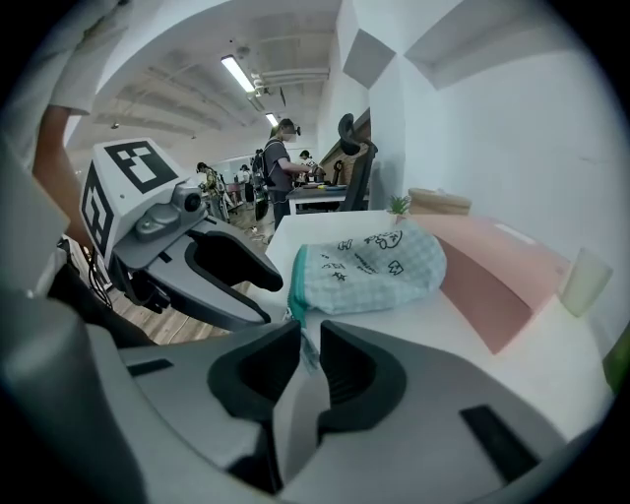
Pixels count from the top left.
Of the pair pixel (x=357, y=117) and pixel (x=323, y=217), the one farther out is pixel (x=357, y=117).
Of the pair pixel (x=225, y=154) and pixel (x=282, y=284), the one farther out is pixel (x=225, y=154).
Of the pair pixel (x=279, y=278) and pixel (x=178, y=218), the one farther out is pixel (x=279, y=278).
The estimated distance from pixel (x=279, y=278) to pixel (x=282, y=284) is 0.009 m.
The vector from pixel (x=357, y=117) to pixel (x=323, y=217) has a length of 1.272 m.
